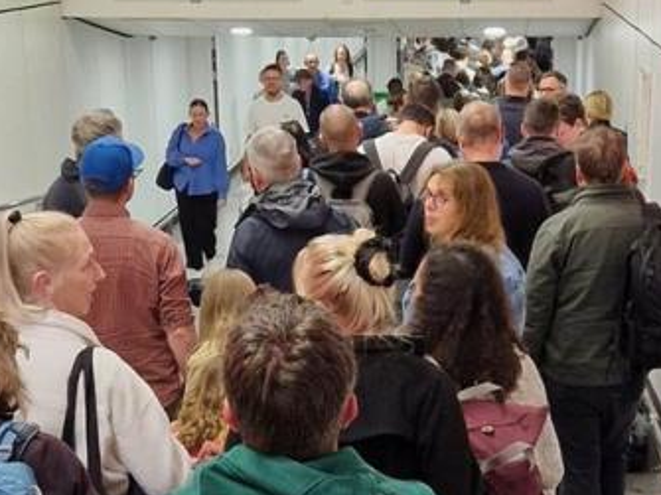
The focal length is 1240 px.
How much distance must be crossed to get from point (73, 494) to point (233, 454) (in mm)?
685

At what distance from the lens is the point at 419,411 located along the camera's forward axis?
235cm

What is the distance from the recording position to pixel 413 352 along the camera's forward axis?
96.2 inches

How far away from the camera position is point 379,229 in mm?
5394

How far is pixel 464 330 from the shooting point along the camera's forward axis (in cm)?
281

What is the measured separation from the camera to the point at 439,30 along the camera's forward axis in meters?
11.2

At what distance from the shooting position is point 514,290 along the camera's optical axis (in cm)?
397

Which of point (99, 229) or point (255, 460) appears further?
point (99, 229)

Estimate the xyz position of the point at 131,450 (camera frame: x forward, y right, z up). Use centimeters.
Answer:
(276, -43, -45)

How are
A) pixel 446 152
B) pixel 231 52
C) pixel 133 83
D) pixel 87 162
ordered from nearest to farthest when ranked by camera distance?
pixel 87 162
pixel 446 152
pixel 133 83
pixel 231 52

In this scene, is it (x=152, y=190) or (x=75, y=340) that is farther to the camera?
(x=152, y=190)

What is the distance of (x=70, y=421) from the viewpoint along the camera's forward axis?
273 centimetres

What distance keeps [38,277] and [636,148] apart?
5573 mm

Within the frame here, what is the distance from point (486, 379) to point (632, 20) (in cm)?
536

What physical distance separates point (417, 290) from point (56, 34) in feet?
25.7

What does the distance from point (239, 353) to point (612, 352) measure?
250 cm

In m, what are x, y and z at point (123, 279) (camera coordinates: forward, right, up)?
(4.07, -0.67, -0.10)

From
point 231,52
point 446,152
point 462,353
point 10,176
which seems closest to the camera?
point 462,353

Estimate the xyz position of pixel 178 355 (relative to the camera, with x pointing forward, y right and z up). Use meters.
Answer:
(4.18, -0.50, -0.36)

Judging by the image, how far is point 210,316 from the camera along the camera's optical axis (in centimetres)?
356

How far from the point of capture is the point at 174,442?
2835 mm

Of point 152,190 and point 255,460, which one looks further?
point 152,190

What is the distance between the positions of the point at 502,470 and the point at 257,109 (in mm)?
8005
